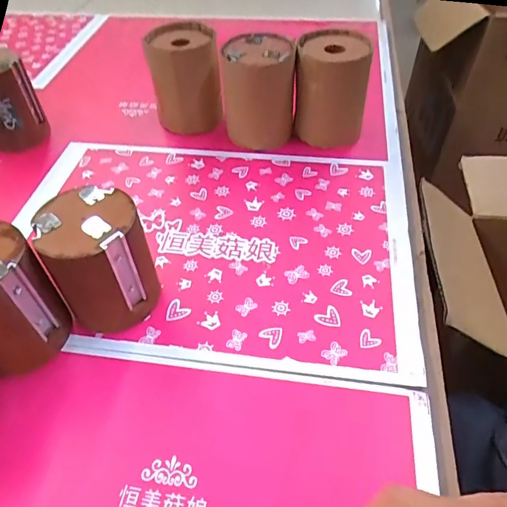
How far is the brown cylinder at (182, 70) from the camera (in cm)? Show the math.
Edges: (176, 21), (189, 134)
Actual size ≈ 14.5 cm
Size in pixels = √((189 − 176)² + (134 − 21)²) = 114 px
Focal length ≈ 440 px
Distance from the camera = focal length × actual size / size in pixels = 440 × 14.5 / 114 = 56.0 cm
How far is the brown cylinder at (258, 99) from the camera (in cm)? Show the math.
Edges: (258, 33), (258, 151)
Actual size ≈ 14.0 cm
Size in pixels = 151 − 33 = 118 px
Distance from the camera = focal length × actual size / size in pixels = 440 × 14.0 / 118 = 52.2 cm
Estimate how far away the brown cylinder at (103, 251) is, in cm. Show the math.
Edges: (72, 188), (120, 332)
Actual size ≈ 12.4 cm
Size in pixels = √((120 − 72)² + (332 − 188)²) = 152 px
Distance from the camera = focal length × actual size / size in pixels = 440 × 12.4 / 152 = 35.9 cm
